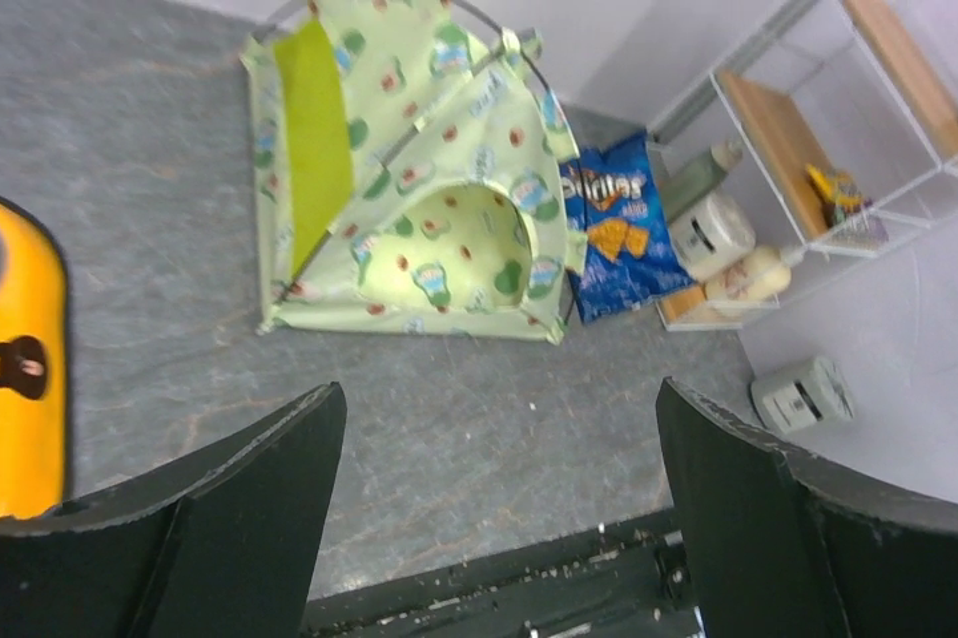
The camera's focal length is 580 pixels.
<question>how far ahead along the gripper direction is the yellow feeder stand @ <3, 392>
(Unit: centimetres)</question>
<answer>14.2 centimetres</answer>
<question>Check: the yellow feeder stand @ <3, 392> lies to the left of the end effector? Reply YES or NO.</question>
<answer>YES</answer>
